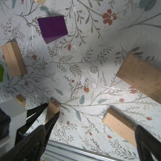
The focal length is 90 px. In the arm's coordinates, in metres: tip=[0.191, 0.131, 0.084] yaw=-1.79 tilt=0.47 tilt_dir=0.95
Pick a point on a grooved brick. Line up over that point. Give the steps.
Grooved brick: pixel (13, 58)
Going straight down, the gripper lands at: (107, 96)
Error right in the image ≈ -0.234 m
Error up in the image ≈ 0.056 m
Image right, in the arm's axes = (cos(yaw), sin(yaw)) = (cos(-1.79), sin(-1.79)) = (-0.217, -0.976)
Image up, in the arm's axes = (-sin(yaw), cos(yaw)) = (0.976, -0.217)
Move = error right × image right + error up × image up = -0.234 × (-0.217, -0.976) + 0.056 × (0.976, -0.217) = (0.105, 0.216) m
Target = tip + move = (0.191, 0.131) + (0.105, 0.216) = (0.296, 0.347) m
Length of the move = √(0.105² + 0.216²) = 0.240 m
Lined up already (within 0.02 m)? 0.240 ≥ 0.02, so no
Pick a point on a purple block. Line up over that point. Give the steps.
Purple block: pixel (52, 27)
Going straight down, the gripper lands at: (107, 96)
Error right in the image ≈ -0.094 m
Error up in the image ≈ 0.108 m
Image right, in the arm's axes = (cos(yaw), sin(yaw)) = (cos(-1.79), sin(-1.79)) = (-0.217, -0.976)
Image up, in the arm's axes = (-sin(yaw), cos(yaw)) = (0.976, -0.217)
Move = error right × image right + error up × image up = -0.094 × (-0.217, -0.976) + 0.108 × (0.976, -0.217) = (0.126, 0.068) m
Target = tip + move = (0.191, 0.131) + (0.126, 0.068) = (0.317, 0.199) m
Length of the move = √(0.126² + 0.068²) = 0.143 m
Lined up already (within 0.02 m)? 0.143 ≥ 0.02, so no
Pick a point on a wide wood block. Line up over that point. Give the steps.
Wide wood block: pixel (147, 78)
Going straight down, the gripper lands at: (107, 96)
Error right in the image ≈ 0.050 m
Error up in the image ≈ 0.047 m
Image right, in the arm's axes = (cos(yaw), sin(yaw)) = (cos(-1.79), sin(-1.79)) = (-0.217, -0.976)
Image up, in the arm's axes = (-sin(yaw), cos(yaw)) = (0.976, -0.217)
Move = error right × image right + error up × image up = 0.050 × (-0.217, -0.976) + 0.047 × (0.976, -0.217) = (0.035, -0.059) m
Target = tip + move = (0.191, 0.131) + (0.035, -0.059) = (0.226, 0.072) m
Length of the move = √(0.035² + (-0.059)²) = 0.069 m
Lined up already (within 0.02 m)? 0.069 ≥ 0.02, so no
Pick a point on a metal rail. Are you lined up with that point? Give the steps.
Metal rail: pixel (77, 151)
Going straight down, the gripper lands at: (107, 96)
Error right in the image ≈ -0.073 m
Error up in the image ≈ -0.170 m
Image right, in the arm's axes = (cos(yaw), sin(yaw)) = (cos(-1.79), sin(-1.79)) = (-0.217, -0.976)
Image up, in the arm's axes = (-sin(yaw), cos(yaw)) = (0.976, -0.217)
Move = error right × image right + error up × image up = -0.073 × (-0.217, -0.976) + (-0.170) × (0.976, -0.217) = (-0.150, 0.108) m
Target = tip + move = (0.191, 0.131) + (-0.150, 0.108) = (0.041, 0.239) m
Length of the move = √((-0.150)² + 0.108²) = 0.185 m
Lined up (within 0.02 m)? 0.185 ≥ 0.02, so no
